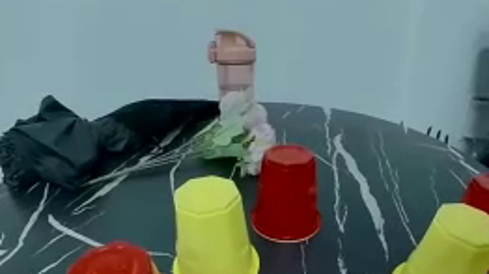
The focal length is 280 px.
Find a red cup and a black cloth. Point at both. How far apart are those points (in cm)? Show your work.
Red cup: at (286, 213), depth ≈ 25.8 cm
Black cloth: at (58, 148), depth ≈ 32.3 cm
Difference across the image ≈ 30.0 cm
Depth difference = 32.3 - 25.8 = 6.5 cm
Total distance = √(difference across the image² + depth difference²) = √(30.0² + 6.5²) = 30.7 cm
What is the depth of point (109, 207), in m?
0.311
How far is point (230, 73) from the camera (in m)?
0.540
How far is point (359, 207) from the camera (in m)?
0.316
